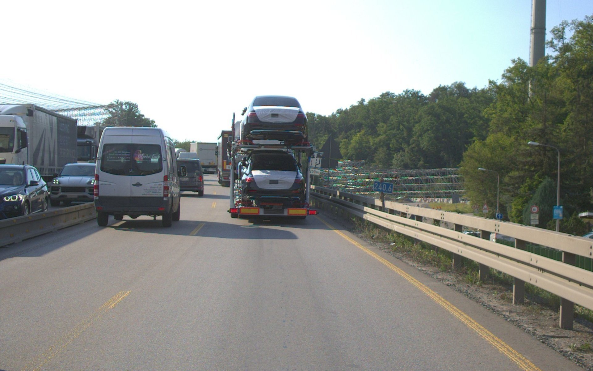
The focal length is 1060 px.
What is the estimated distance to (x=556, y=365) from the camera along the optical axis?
8339 millimetres

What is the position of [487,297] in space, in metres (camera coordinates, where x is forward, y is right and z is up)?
(13.16, 2.40, -1.43)

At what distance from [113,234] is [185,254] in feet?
20.0

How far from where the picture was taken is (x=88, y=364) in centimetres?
824

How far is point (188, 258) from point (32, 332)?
26.6 feet

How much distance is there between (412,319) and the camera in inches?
427

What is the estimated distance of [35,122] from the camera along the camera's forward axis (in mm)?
42081

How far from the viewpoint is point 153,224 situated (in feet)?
93.8

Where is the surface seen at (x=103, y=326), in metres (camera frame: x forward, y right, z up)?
(10.13, -1.82, -1.37)

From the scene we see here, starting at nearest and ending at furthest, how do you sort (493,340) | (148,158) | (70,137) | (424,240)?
(493,340) < (424,240) < (148,158) < (70,137)

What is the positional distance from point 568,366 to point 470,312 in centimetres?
312

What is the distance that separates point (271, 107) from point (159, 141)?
440cm

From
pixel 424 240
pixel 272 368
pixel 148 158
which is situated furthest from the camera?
pixel 148 158

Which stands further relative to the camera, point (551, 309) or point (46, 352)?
point (551, 309)

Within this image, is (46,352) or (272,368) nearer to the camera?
(272,368)

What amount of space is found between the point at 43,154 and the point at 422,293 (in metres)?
32.3

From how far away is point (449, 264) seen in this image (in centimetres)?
1689

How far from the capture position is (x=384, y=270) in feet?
52.9

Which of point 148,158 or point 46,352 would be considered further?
point 148,158

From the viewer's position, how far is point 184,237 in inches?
920

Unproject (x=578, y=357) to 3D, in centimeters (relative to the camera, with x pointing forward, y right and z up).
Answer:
(885, 238, -146)

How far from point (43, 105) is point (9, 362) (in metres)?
35.9

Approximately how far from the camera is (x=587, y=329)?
1069 cm
